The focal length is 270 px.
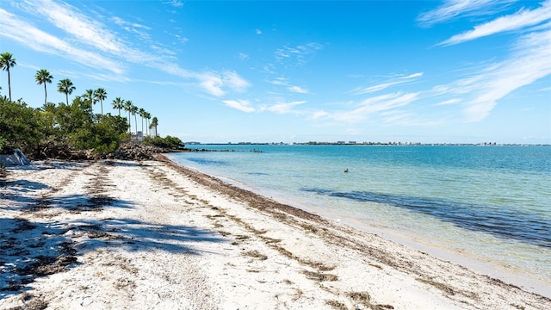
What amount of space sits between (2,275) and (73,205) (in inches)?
264

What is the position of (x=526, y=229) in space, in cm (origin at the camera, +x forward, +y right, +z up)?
(1428, 1320, -392)

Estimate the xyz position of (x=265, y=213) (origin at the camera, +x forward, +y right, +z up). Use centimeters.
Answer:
(1407, -51, -301)

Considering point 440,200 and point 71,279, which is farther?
point 440,200

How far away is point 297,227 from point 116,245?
6.72m

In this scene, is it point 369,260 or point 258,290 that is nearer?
point 258,290

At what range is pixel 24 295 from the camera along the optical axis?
177 inches

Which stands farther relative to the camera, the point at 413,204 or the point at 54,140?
the point at 54,140

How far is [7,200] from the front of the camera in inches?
423

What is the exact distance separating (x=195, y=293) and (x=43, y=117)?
38.0 meters

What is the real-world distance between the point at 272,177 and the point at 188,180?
546 inches

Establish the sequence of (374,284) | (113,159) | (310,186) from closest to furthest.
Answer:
(374,284)
(310,186)
(113,159)

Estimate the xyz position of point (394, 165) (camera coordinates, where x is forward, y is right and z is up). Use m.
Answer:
(58.94, 25.88, -2.34)

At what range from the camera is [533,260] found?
10.3m

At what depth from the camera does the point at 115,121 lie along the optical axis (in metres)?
65.5

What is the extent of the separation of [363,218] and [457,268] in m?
6.92

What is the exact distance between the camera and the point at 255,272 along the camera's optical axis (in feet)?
20.5

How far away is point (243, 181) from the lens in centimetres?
3172

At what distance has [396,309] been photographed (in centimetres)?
511

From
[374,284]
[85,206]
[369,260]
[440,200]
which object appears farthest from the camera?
[440,200]

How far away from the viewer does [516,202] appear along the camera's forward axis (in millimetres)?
21109

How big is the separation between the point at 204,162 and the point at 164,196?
52.0 meters

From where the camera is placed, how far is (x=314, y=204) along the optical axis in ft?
63.9
